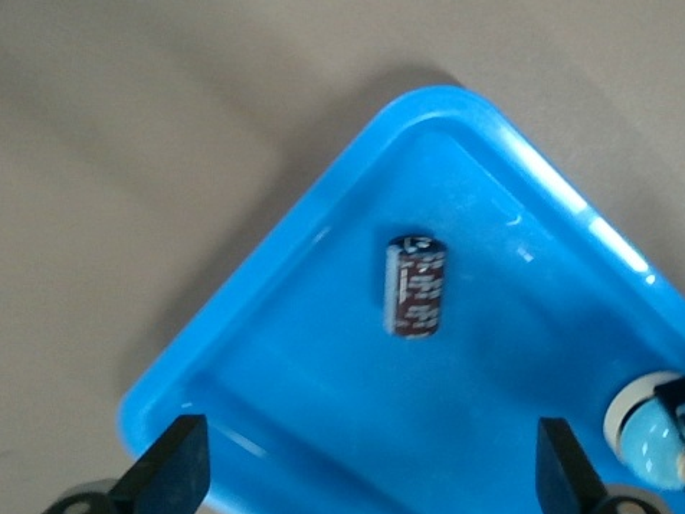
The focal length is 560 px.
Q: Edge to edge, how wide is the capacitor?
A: 2.9 centimetres
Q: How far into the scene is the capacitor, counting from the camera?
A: 27.1 centimetres
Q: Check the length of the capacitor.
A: 5.2 centimetres
